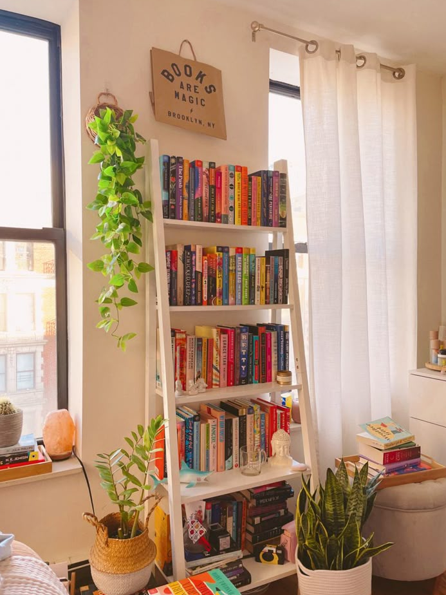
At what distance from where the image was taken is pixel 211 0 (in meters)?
2.11

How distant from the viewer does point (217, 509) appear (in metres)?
1.93

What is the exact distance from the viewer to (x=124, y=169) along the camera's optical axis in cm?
172

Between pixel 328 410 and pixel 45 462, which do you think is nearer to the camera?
pixel 45 462

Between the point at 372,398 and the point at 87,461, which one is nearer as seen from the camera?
the point at 87,461

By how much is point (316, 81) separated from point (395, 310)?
125 centimetres

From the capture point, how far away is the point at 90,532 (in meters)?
1.90

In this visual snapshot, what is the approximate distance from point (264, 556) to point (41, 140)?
1864 millimetres

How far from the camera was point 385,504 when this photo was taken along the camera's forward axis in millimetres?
1936

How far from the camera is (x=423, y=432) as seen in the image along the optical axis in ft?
8.13

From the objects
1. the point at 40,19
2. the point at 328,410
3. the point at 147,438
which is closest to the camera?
the point at 147,438

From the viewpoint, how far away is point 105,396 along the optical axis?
75.2 inches

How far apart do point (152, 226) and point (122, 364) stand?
55 cm

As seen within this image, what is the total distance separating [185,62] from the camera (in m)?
2.02

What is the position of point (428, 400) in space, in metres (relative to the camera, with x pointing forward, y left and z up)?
(2.45, -1.02, -0.51)

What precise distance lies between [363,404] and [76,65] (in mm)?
1968

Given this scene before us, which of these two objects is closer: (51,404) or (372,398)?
(51,404)

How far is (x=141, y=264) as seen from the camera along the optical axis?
1761mm

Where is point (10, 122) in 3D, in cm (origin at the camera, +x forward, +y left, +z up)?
(195, 83, 69)

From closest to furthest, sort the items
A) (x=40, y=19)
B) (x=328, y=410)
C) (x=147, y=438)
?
(x=147, y=438), (x=40, y=19), (x=328, y=410)

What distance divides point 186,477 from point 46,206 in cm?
120

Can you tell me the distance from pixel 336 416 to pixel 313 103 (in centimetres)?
148

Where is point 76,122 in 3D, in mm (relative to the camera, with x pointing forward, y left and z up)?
(1865, 549, 660)
